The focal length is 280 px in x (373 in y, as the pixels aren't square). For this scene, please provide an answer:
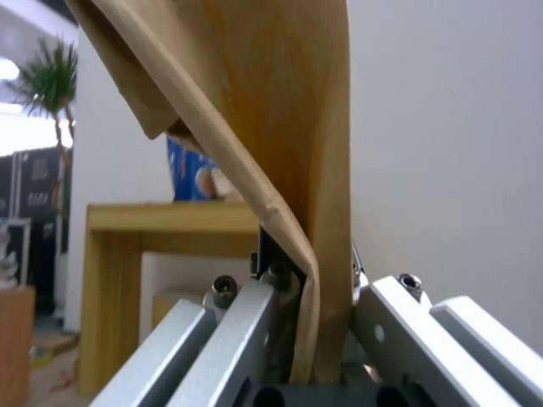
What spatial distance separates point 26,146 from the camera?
2985 millimetres

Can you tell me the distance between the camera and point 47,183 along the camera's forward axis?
2.827m

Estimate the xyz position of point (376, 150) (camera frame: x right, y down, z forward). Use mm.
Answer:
(525, -210, 1392)

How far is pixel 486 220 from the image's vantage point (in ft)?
4.011

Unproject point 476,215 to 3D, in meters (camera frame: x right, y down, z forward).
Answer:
(0.920, 0.034, 1.237)

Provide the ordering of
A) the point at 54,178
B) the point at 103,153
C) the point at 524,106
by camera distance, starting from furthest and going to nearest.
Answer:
the point at 54,178, the point at 103,153, the point at 524,106

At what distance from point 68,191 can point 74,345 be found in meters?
1.269

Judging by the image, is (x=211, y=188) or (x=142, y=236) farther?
(x=142, y=236)

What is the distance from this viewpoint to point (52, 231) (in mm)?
2748

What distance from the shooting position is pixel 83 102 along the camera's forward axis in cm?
225.2

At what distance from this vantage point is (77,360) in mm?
1827

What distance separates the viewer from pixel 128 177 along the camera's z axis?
204.4 cm

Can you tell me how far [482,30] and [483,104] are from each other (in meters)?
0.258

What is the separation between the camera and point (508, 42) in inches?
47.93

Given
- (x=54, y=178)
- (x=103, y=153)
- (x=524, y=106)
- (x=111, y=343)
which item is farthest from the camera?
(x=54, y=178)

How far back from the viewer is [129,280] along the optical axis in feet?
5.683

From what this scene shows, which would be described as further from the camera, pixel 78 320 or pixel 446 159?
pixel 78 320

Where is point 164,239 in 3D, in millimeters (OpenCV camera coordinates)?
(-691, 164, 1731)

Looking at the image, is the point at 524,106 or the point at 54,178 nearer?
the point at 524,106

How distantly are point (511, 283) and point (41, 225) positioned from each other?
3829 millimetres

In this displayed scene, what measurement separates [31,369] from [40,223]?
1621 millimetres

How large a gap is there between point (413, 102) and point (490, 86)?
317 millimetres

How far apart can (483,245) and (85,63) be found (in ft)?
9.392
